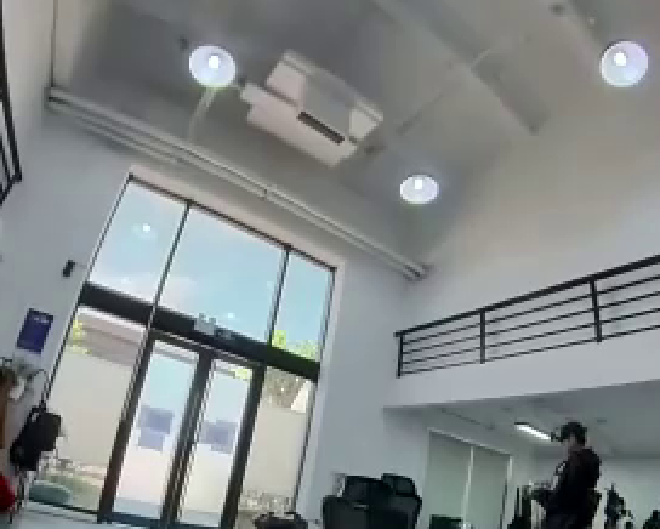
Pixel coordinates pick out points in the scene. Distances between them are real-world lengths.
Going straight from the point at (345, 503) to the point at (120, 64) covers 6.1 metres.
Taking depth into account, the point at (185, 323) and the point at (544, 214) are 5.1 metres apart.
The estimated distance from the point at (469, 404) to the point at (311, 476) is 2.5 metres.
